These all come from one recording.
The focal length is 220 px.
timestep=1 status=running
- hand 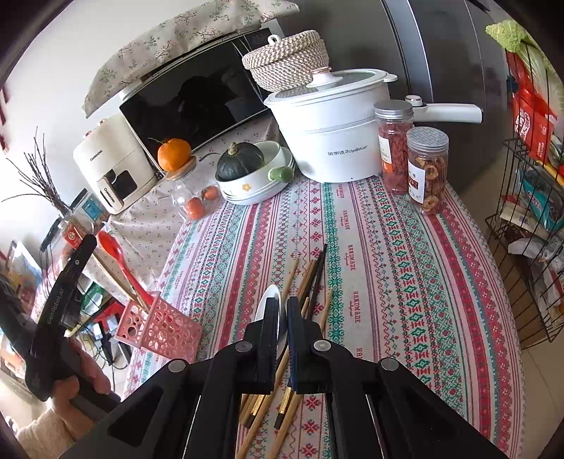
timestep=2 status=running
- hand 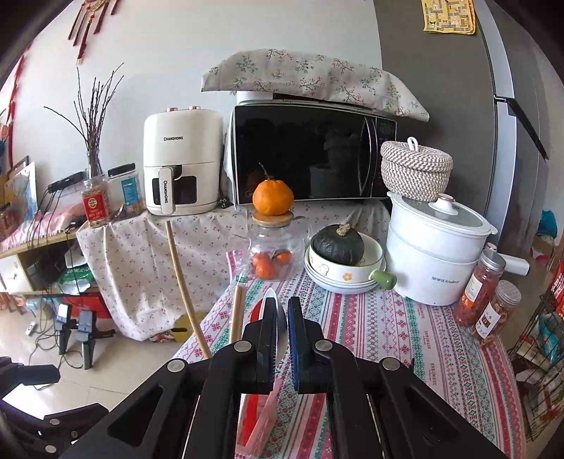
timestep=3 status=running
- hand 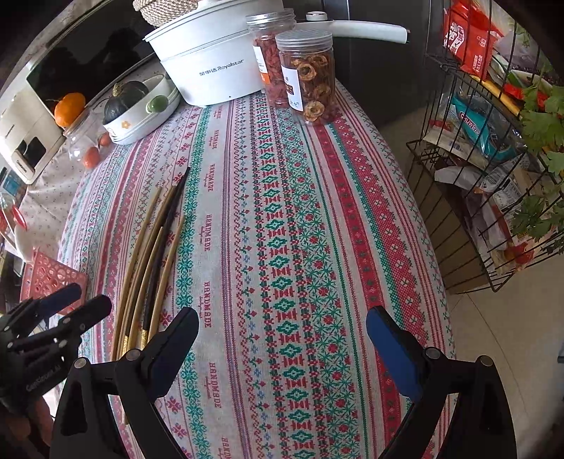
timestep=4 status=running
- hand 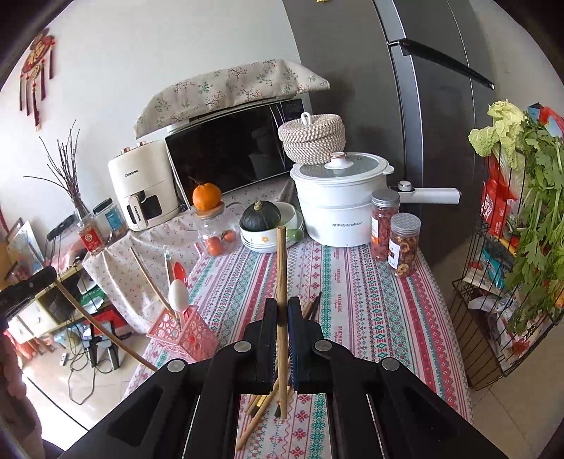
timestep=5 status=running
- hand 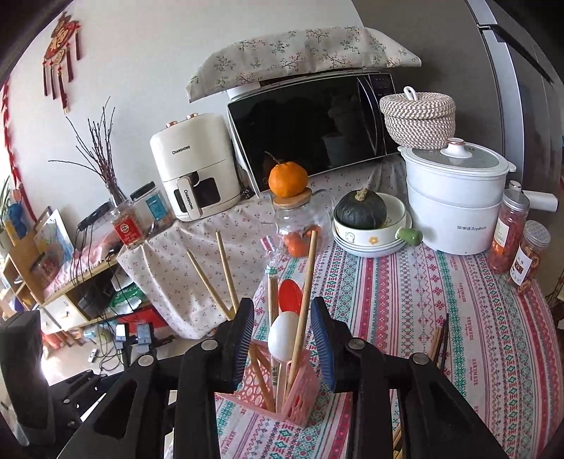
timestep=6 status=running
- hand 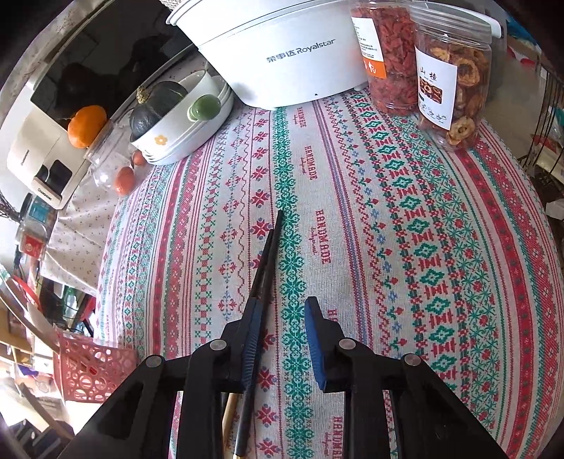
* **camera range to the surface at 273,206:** 175 mm.
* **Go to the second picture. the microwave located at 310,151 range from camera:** 490 mm.
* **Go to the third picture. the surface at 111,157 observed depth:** 313 mm.
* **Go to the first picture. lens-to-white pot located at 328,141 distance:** 302 mm.
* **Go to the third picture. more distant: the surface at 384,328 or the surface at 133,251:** The surface at 133,251.
